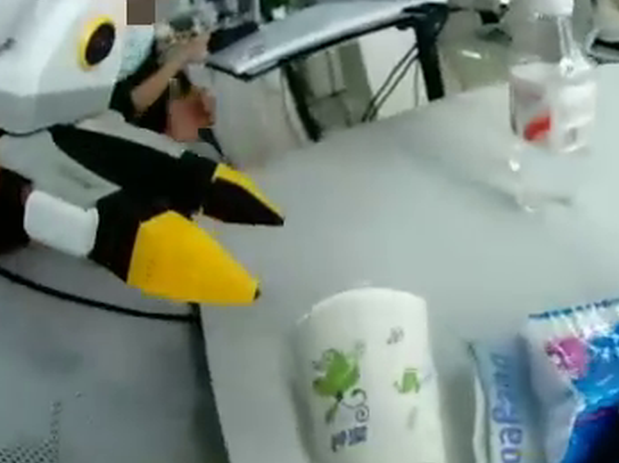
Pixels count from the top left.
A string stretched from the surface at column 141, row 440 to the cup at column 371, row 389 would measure 18 cm.
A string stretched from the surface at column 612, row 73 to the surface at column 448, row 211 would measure 53 cm.
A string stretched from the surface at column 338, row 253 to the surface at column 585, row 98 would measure 22 cm.
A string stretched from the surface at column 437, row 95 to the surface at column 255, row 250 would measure 46 cm.
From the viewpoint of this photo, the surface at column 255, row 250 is 33 cm away.
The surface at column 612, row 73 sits 47 cm from the camera.
